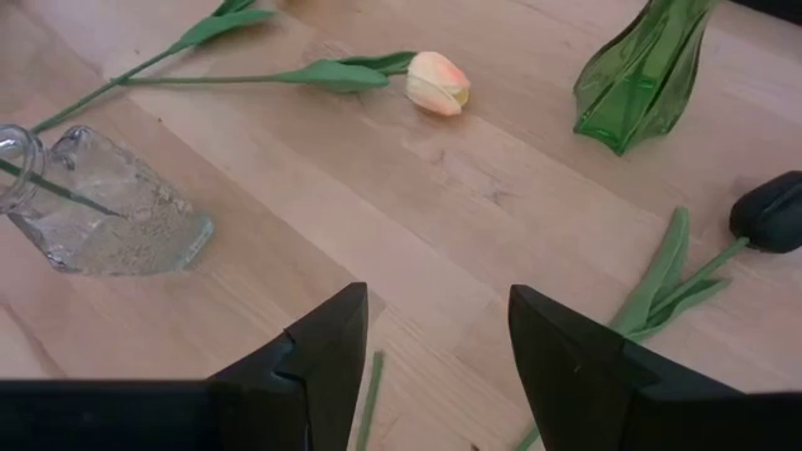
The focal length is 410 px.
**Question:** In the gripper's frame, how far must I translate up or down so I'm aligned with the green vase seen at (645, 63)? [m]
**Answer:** 0.06 meters up.

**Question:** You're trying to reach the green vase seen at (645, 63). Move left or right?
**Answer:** Right.

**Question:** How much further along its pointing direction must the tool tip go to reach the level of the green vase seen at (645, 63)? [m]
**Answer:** 0.13 meters.

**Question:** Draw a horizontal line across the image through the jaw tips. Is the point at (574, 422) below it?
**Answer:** Yes.

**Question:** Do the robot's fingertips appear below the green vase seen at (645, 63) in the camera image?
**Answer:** Yes.

